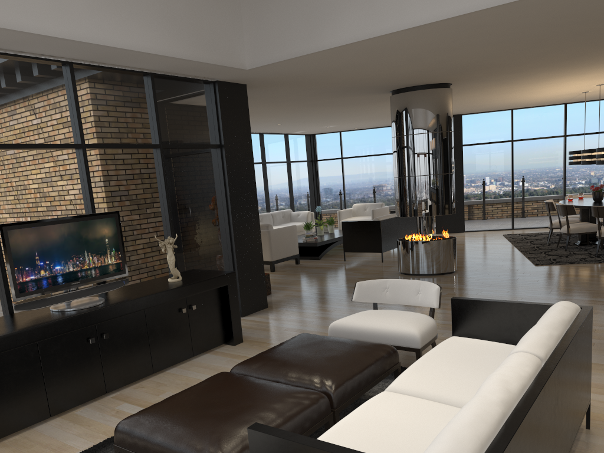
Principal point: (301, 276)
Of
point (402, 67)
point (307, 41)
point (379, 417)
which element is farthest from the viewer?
point (402, 67)

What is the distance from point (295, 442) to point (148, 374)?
10.1 ft

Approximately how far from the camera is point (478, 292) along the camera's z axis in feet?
21.6

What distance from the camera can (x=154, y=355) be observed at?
14.9 ft

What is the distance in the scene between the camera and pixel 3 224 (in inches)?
145

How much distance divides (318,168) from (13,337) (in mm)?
11588

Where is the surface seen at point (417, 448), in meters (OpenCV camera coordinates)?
(0.46, 0.68, 2.07)

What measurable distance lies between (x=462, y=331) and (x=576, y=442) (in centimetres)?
89

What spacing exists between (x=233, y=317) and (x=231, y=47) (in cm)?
268

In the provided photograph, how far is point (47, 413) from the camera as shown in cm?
378

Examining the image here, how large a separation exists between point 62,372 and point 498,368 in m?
3.13

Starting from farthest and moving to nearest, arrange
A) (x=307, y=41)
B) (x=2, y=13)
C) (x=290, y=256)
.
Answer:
(x=290, y=256) → (x=307, y=41) → (x=2, y=13)

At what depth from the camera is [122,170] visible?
197 inches

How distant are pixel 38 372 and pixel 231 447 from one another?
2.11m

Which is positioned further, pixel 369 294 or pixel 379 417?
pixel 369 294

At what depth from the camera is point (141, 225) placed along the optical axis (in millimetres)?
5192

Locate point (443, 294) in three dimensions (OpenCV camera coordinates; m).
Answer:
(1.80, 0.23, 6.60)

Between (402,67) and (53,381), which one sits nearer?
(53,381)

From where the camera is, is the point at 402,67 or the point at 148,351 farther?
the point at 402,67

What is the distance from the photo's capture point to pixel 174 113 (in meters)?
5.47

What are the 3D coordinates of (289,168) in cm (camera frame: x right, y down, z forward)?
(-31, -279, 1344)

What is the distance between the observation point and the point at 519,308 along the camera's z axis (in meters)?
3.15

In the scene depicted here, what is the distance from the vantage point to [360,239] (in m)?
9.46
